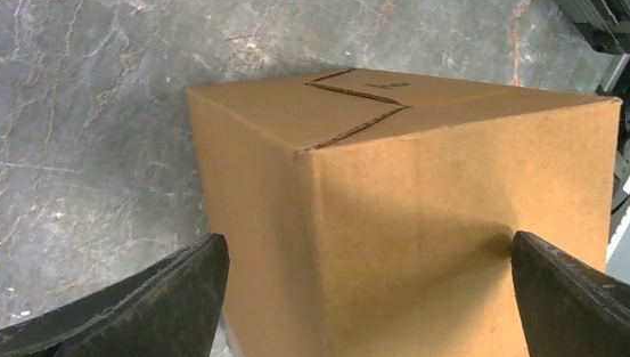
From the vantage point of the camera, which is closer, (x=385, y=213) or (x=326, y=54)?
(x=385, y=213)

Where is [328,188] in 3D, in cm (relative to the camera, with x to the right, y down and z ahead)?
(0.4, 0.2, 11.6)

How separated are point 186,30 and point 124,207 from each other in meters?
0.104

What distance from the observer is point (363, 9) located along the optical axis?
31.4 cm

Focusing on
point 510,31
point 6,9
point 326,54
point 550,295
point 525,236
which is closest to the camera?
point 550,295

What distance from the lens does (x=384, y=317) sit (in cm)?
13.1

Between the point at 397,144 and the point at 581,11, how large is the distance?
0.318 meters

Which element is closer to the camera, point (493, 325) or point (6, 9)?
point (493, 325)

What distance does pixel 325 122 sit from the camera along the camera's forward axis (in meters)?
0.147

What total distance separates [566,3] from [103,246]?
36.2 cm

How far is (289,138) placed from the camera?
0.130 meters

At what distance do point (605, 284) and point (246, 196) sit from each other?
0.393 ft

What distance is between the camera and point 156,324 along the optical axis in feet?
0.341

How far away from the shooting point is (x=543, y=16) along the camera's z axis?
1.211 feet

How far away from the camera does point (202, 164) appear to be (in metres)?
0.281

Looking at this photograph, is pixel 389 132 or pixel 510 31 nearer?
pixel 389 132

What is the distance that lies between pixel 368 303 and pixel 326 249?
0.021 metres

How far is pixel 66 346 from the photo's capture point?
0.248 feet

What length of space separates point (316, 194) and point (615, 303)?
0.215 ft

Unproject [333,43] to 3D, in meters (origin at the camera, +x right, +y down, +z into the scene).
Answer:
(0.012, -0.085, 0.312)

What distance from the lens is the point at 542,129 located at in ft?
0.447

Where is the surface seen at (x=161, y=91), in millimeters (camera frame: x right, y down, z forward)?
(-83, -48, 282)

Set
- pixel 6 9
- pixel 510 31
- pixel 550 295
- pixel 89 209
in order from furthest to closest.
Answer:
pixel 510 31 > pixel 89 209 > pixel 6 9 > pixel 550 295
